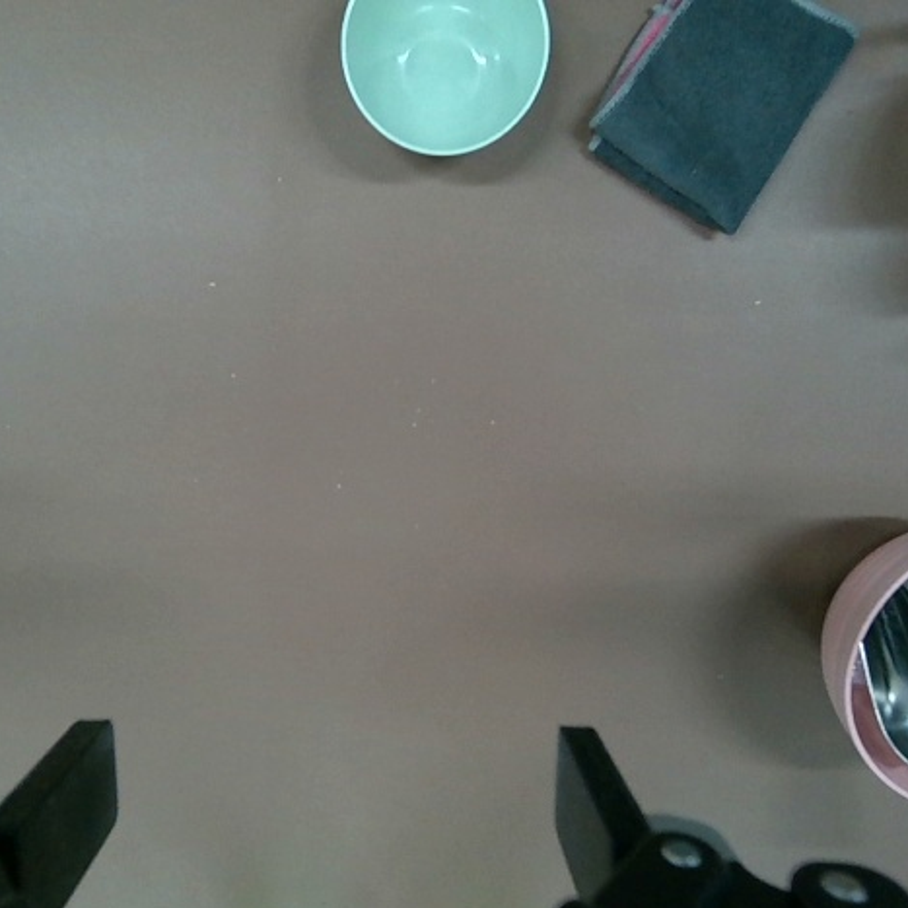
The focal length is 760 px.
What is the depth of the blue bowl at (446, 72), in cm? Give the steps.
Real size ≈ 12.0 cm
Edge pixels: (347, 77), (543, 77)
Size in the image = 543 - 347 = 196 px
Distance = focal length * real size / size in the image = 760 * 12.0 / 196 = 46.5 cm
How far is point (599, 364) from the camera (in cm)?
52.4
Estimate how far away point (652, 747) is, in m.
0.585
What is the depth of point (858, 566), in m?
0.512
